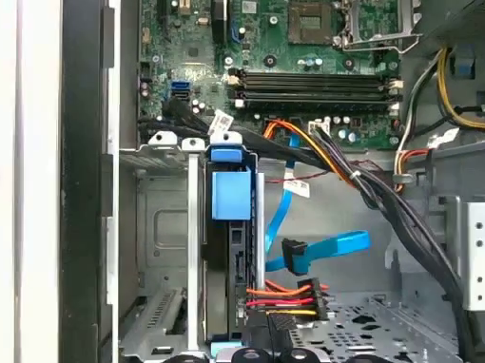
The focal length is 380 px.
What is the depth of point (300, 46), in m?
0.33
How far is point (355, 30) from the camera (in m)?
0.33
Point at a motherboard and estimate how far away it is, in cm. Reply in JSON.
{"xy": [251, 33], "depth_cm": 32.2}
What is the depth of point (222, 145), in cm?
18.2
